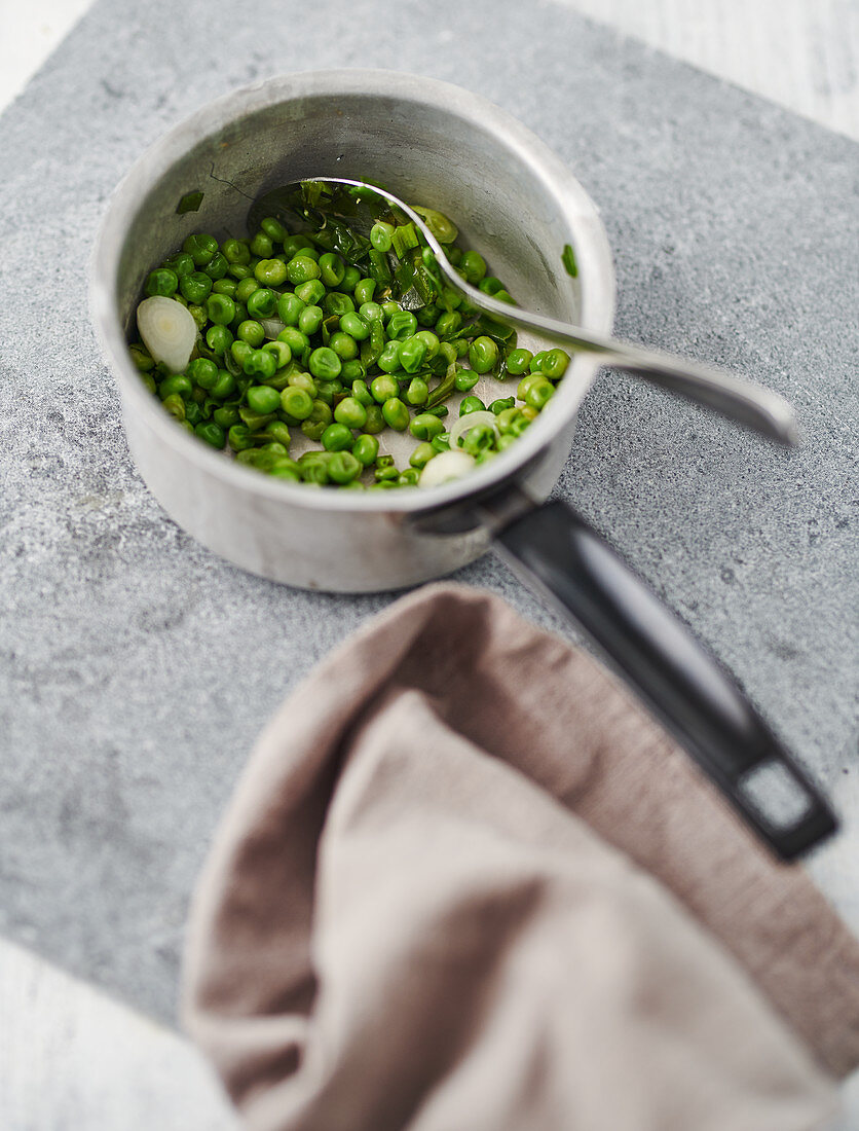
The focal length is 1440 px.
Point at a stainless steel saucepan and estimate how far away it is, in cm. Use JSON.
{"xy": [493, 495], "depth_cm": 37.7}
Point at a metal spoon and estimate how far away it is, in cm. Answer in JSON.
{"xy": [610, 349], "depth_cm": 38.0}
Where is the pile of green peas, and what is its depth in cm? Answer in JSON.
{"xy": [340, 352], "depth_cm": 44.6}
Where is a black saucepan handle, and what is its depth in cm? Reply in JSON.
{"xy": [667, 671], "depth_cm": 36.2}
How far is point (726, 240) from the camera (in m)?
0.503
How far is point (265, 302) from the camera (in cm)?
44.2
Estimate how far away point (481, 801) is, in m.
0.383
